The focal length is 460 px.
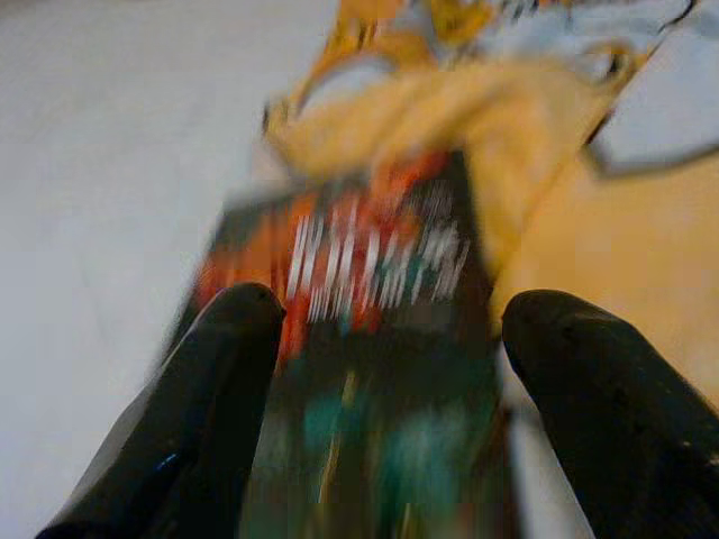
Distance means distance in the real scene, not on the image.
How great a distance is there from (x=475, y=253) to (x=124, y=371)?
14.0cm

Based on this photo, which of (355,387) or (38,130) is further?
(38,130)

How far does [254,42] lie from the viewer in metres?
0.461

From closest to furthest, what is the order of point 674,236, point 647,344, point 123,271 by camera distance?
point 647,344
point 674,236
point 123,271

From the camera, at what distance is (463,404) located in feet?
0.394

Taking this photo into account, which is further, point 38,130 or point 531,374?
point 38,130

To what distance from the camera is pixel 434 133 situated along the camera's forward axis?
0.640 feet

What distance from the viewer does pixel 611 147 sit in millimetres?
153

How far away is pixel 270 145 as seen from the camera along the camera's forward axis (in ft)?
0.845

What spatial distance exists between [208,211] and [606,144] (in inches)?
7.41

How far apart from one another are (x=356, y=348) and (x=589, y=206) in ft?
0.283

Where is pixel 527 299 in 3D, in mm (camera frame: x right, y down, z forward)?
(36, 7, 97)

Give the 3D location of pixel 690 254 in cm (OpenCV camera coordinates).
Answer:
(9.0, -0.3, 12.4)

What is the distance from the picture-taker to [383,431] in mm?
123

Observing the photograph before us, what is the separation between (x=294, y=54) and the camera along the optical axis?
1.337ft

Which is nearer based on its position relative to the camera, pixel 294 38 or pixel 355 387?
pixel 355 387

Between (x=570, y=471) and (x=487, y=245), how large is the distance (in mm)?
82

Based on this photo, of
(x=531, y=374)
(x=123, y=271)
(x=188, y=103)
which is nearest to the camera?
(x=531, y=374)

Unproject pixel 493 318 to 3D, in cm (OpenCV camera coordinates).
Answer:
(3.9, 1.5, 13.4)

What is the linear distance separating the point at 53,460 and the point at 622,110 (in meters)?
0.233

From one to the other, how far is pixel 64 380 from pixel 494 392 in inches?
6.53

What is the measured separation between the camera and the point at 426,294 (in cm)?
14.6

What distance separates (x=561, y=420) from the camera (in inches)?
3.29
